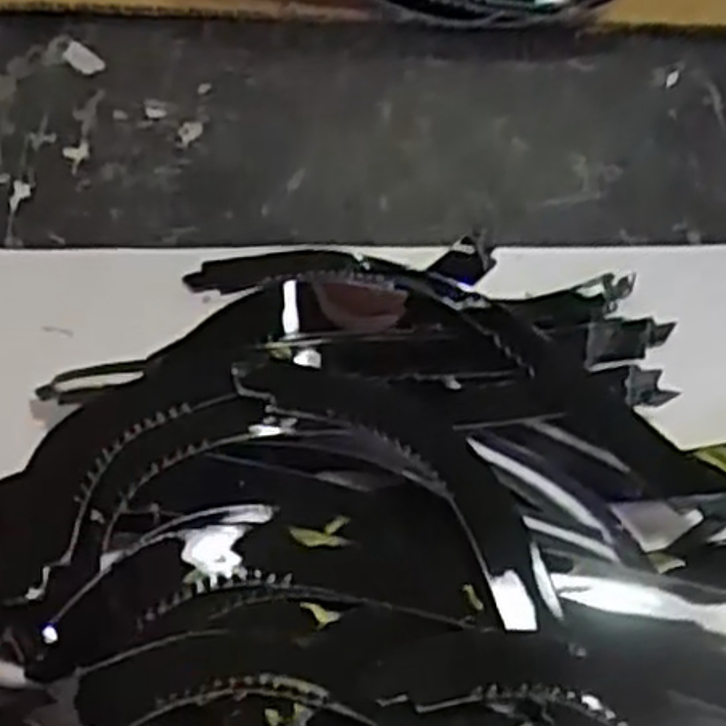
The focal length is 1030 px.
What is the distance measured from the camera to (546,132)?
0.460m

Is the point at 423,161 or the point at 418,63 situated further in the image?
the point at 418,63

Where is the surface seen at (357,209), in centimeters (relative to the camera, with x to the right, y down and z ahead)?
(-0.2, -5.9, 41.7)

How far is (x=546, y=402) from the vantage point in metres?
0.325

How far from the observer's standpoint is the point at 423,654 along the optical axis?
272 millimetres

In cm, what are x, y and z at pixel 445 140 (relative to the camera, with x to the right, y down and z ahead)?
(3.6, -9.3, 45.5)

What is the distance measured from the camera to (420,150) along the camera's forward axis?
17.75 inches

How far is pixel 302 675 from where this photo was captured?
26.8 centimetres

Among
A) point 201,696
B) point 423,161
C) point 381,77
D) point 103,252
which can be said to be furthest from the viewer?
point 381,77

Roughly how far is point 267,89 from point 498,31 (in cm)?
11.6

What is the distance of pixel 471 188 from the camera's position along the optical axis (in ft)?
1.411

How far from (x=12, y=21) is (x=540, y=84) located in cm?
24.8

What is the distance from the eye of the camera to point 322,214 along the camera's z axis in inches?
16.22

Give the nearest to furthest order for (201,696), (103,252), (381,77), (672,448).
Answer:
(201,696)
(672,448)
(103,252)
(381,77)

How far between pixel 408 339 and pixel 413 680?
4.39 inches

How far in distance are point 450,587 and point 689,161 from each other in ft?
0.826

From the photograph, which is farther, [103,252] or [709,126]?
[709,126]

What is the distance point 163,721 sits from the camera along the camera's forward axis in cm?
24.9

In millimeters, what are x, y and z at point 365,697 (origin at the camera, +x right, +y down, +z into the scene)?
(1, 88, 265)

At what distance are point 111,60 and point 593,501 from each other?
0.312 m

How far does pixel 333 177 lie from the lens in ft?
1.418

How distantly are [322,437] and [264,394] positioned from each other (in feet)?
0.068
